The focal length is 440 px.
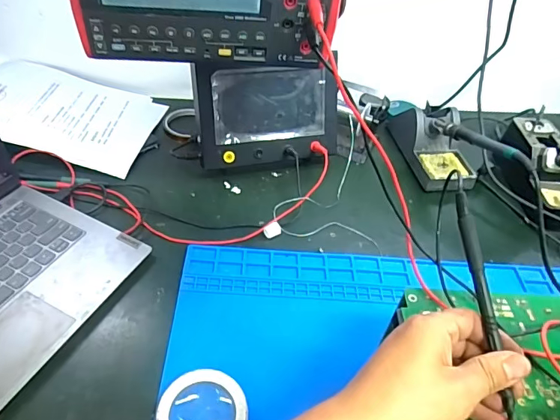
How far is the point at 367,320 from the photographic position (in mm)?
477

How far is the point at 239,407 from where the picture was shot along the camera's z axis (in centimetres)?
39.8

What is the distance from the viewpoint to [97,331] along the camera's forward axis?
450mm

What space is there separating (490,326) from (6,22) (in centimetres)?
86.1

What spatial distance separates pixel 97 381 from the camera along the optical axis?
0.414 metres

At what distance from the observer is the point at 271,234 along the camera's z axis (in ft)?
1.893

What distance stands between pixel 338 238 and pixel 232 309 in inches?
7.17

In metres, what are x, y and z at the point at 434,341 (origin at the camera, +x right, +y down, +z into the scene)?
(0.097, 0.083, 0.278)

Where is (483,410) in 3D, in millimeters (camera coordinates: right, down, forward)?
(137, 135, 298)

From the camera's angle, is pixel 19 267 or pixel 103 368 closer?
pixel 103 368

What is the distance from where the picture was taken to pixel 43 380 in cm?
40.7

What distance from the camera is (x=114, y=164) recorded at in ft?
2.100

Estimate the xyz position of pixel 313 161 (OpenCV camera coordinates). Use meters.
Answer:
(0.052, -0.076, 0.685)

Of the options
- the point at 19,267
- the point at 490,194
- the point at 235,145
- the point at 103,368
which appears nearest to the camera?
the point at 103,368

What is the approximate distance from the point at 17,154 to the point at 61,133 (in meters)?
0.079

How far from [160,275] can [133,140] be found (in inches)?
10.86

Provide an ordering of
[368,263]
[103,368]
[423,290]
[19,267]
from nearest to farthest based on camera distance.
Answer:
[423,290] < [103,368] < [19,267] < [368,263]

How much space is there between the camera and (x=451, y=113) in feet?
2.347

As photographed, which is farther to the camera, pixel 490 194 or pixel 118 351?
pixel 490 194

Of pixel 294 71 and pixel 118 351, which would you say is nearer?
pixel 118 351

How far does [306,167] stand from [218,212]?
16.1 cm

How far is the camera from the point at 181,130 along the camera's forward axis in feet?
2.407

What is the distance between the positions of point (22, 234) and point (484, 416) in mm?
515
